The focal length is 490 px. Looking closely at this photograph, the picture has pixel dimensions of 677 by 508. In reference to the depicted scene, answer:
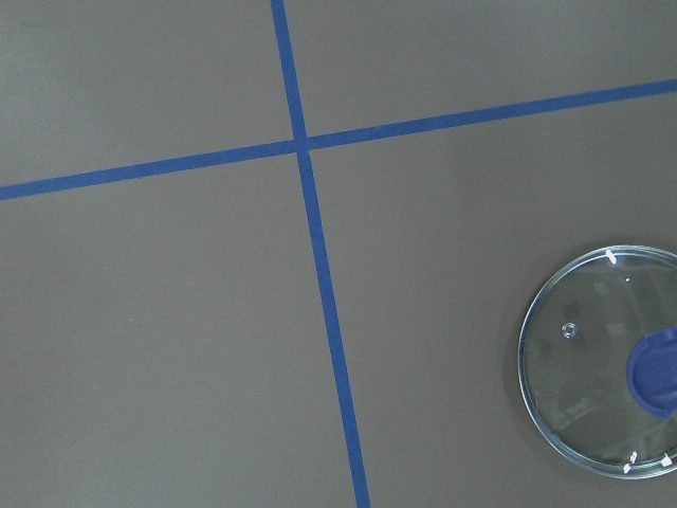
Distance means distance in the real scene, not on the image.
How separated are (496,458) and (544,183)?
8.48 inches

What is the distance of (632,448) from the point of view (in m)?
0.372

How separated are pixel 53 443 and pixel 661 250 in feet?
1.579

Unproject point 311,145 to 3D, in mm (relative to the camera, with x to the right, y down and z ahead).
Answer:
(-21, -85, 379)

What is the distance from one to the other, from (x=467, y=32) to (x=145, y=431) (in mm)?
394

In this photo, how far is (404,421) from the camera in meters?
0.375

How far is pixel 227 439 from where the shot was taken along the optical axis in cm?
37.0

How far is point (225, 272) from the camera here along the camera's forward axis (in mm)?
374

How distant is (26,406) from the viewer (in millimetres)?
367

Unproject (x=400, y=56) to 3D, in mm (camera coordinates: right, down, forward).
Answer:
(48, -156, 383)

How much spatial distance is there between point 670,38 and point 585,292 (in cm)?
21.6

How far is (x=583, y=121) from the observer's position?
0.385 metres

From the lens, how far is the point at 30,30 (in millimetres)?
376

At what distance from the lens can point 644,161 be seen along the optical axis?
1.265 ft

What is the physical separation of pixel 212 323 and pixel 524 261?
0.802 feet

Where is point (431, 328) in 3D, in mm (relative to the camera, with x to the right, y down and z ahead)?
(71, 56, 377)

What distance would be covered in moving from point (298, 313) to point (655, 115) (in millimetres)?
321

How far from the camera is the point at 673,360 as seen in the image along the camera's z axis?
0.327 meters
